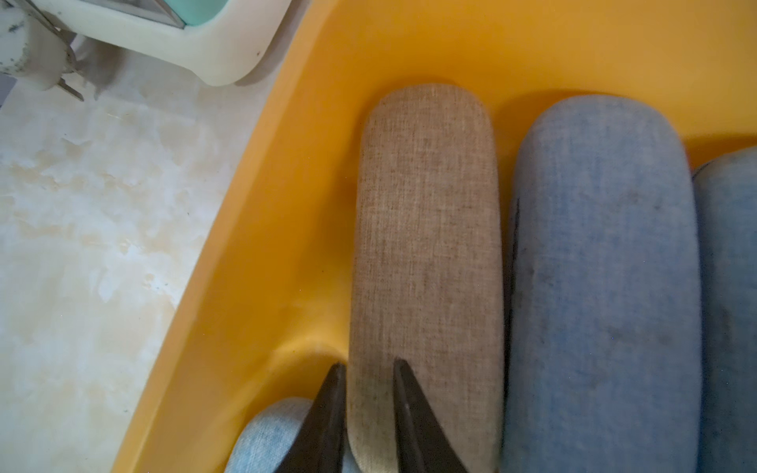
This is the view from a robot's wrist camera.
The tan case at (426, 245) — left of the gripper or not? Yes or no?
no
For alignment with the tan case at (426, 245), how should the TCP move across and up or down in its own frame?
2 cm right and 4 cm up
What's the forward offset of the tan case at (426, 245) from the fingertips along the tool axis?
~3 cm
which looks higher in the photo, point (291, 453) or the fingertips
the fingertips
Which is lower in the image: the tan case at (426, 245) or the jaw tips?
the jaw tips
